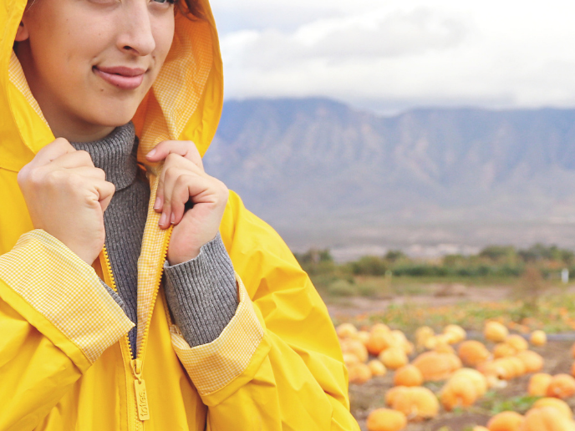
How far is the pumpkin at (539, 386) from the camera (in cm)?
929.7
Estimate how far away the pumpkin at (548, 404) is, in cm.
770.7
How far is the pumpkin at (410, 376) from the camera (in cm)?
997.7
